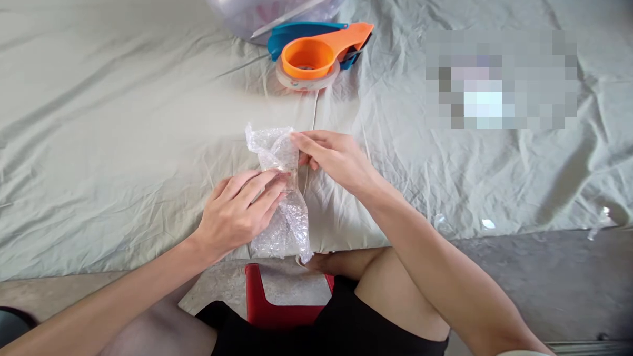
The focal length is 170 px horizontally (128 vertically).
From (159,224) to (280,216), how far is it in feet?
0.634

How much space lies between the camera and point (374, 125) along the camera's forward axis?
1.078 feet

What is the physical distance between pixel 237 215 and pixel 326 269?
519 mm

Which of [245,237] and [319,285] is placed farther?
[319,285]

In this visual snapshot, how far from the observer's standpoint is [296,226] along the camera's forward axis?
0.216m

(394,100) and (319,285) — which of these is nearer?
(394,100)

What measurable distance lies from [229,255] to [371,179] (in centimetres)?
24.0

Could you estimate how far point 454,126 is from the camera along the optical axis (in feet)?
1.243

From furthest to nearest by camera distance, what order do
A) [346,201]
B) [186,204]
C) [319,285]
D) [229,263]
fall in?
[319,285] → [229,263] → [346,201] → [186,204]

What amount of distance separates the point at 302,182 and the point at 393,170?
0.511ft

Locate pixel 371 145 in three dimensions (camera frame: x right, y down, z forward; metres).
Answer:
(0.088, -0.073, 0.323)

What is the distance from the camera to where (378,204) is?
0.209 metres

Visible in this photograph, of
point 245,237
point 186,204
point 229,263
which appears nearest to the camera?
point 245,237

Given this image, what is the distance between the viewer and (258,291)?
1.714ft

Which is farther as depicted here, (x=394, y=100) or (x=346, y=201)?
(x=394, y=100)

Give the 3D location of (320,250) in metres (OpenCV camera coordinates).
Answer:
(0.004, 0.149, 0.273)

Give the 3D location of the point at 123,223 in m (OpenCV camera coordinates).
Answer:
(-0.292, 0.095, 0.184)

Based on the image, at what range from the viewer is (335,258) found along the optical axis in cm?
51.0

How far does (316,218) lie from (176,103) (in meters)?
0.350

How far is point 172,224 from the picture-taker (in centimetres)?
20.7

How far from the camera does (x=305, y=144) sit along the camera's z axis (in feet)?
0.666

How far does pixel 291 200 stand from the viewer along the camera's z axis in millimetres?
226

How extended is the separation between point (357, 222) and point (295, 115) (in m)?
0.259
